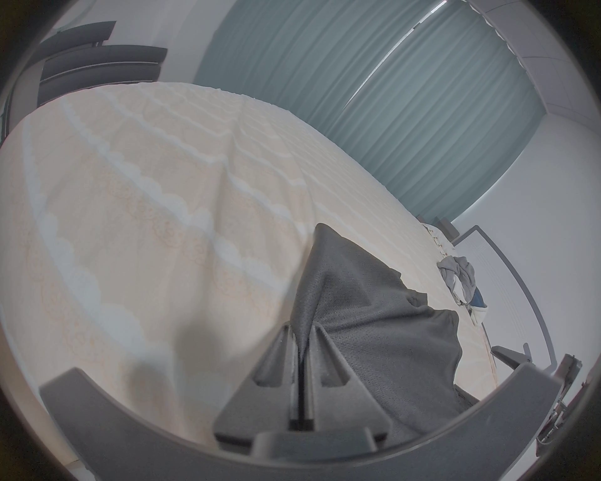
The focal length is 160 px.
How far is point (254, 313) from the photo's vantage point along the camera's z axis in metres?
0.09

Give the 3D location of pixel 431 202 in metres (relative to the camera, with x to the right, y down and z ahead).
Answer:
(1.409, -0.414, 1.423)

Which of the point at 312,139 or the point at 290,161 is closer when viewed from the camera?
the point at 290,161

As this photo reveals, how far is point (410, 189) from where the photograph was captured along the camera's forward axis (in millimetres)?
1410

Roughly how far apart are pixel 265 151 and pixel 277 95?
1.52m

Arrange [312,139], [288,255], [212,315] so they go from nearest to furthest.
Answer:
[212,315], [288,255], [312,139]

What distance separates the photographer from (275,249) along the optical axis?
0.13 m

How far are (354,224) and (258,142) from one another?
21.3cm

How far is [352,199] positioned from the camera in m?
0.34

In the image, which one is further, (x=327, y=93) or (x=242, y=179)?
(x=327, y=93)

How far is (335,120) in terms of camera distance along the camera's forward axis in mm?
1217

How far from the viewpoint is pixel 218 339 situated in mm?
68

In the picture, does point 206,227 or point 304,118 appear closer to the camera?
point 206,227

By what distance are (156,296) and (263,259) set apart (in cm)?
7.2

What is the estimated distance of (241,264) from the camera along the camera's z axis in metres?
0.10

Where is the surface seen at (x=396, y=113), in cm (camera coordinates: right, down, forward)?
(83.5, -109.9, 104.6)

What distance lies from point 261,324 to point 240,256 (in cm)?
4.6

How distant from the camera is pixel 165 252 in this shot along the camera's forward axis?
0.250 ft

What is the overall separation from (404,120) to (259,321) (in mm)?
1740

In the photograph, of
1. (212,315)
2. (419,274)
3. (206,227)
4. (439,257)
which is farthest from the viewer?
(439,257)

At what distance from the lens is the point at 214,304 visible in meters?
0.08

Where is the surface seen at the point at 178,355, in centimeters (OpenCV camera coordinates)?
(-5.5, 5.2, 5.3)

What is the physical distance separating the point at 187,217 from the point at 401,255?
0.38 meters
